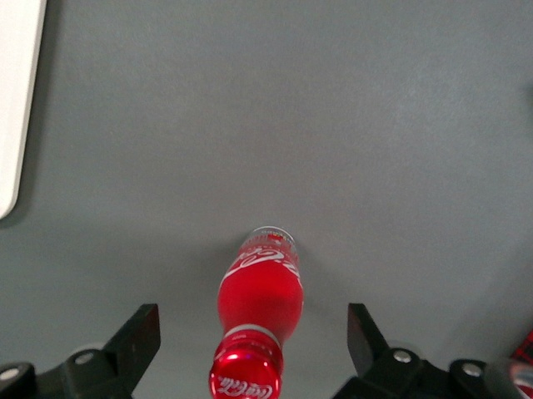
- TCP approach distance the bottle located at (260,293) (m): 0.03
